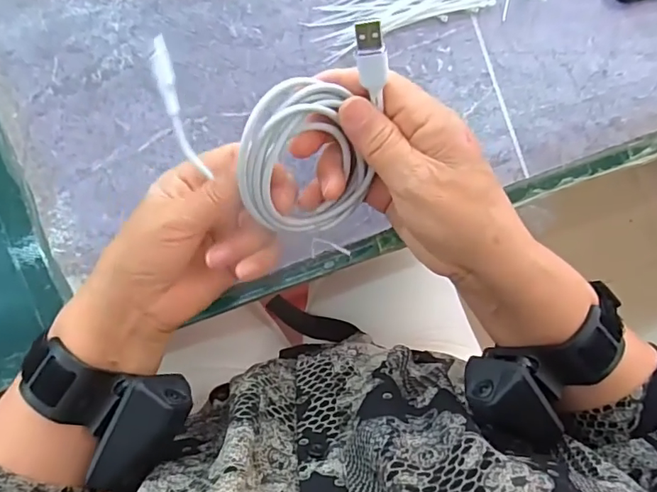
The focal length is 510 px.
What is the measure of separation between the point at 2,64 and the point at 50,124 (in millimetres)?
49

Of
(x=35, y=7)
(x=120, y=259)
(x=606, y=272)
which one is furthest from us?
(x=606, y=272)

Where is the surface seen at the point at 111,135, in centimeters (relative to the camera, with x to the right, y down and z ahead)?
(-14.9, -7.6, 34.8)

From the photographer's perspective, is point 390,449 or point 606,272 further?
point 606,272

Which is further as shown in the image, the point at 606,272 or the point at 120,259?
the point at 606,272

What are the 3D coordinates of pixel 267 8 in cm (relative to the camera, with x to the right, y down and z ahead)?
(-4.3, -16.9, 35.9)

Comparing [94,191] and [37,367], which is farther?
[94,191]

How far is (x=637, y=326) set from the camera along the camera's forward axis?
53.83 inches

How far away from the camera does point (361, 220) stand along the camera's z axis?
1.216 feet

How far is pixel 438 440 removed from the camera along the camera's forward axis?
0.251 metres

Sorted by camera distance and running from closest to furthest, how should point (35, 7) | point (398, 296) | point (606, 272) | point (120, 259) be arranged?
point (120, 259)
point (35, 7)
point (398, 296)
point (606, 272)

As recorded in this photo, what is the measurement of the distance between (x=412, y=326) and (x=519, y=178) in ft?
0.669

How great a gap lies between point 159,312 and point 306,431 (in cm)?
10.9

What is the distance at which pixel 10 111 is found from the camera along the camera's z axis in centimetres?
34.2

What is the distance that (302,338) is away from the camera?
591 mm

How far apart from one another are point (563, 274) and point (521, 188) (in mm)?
132

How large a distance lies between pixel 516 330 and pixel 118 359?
22.3cm

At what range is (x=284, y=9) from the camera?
0.359m

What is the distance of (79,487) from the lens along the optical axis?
0.959 ft

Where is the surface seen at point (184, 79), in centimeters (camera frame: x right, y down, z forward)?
(-10.0, -11.6, 35.2)

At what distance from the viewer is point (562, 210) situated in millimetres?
1341

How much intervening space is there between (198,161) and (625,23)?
34.2 cm

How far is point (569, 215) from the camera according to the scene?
4.417ft
